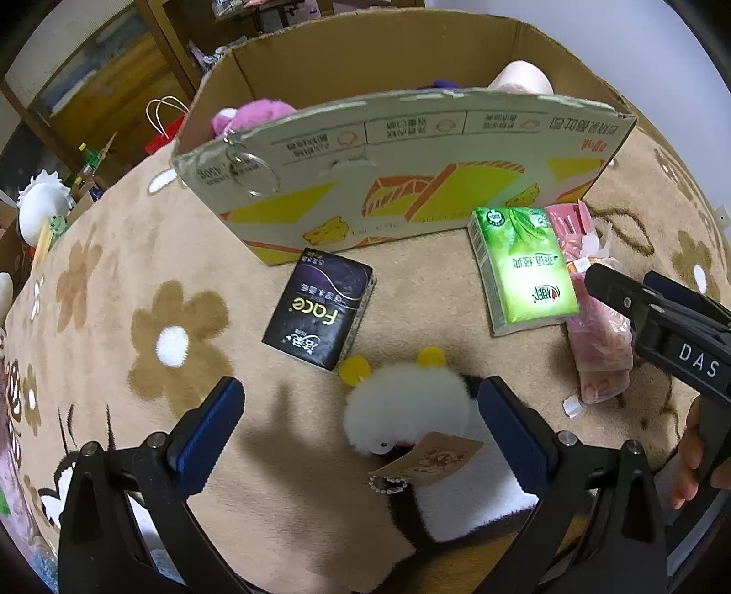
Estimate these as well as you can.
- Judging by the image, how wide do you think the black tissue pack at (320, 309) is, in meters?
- approximately 0.048 meters
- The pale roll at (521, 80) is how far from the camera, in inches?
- approximately 4.7 inches
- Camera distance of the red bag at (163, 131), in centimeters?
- approximately 53.9 centimeters
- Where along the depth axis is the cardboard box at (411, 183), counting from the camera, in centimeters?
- approximately 12.8 centimeters
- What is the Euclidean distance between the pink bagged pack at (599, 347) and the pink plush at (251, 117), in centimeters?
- approximately 21.9 centimeters
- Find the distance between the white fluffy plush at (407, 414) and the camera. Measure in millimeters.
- approximately 113 millimeters
